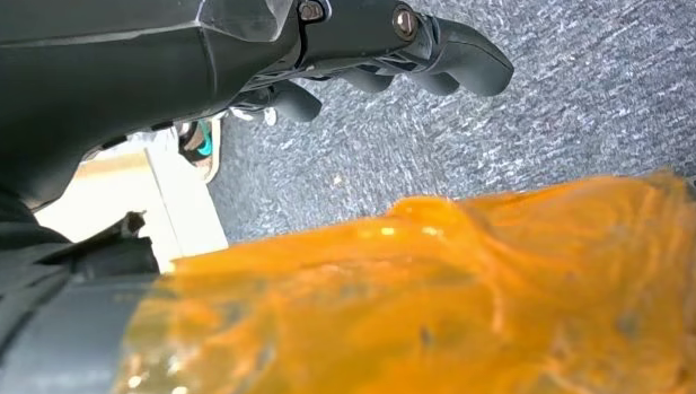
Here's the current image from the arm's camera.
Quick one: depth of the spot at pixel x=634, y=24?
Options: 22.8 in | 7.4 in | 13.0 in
22.8 in
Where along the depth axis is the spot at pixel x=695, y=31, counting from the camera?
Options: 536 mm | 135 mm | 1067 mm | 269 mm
536 mm
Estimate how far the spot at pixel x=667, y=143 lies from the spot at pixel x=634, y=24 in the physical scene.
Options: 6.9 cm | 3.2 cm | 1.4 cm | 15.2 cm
15.2 cm
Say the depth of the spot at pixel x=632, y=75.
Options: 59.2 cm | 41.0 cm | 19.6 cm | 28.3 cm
59.2 cm
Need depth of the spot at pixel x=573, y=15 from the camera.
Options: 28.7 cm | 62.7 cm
62.7 cm
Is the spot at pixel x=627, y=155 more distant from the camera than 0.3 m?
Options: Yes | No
Yes
